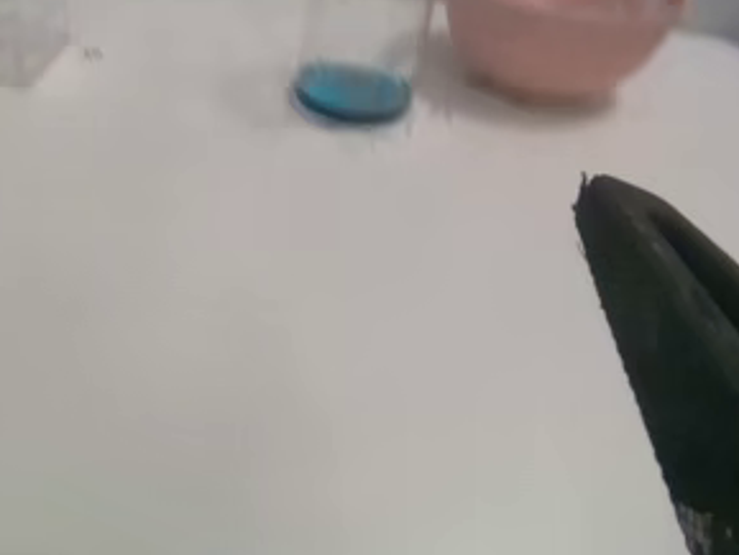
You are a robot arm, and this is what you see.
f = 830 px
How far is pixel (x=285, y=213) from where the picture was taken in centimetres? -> 42.2 cm.
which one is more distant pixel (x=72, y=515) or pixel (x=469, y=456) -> Pixel (x=469, y=456).
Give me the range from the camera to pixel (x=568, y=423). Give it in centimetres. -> 34.4 cm.
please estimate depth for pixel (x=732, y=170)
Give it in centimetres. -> 53.0 cm.
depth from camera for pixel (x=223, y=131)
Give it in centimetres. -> 47.6 cm.
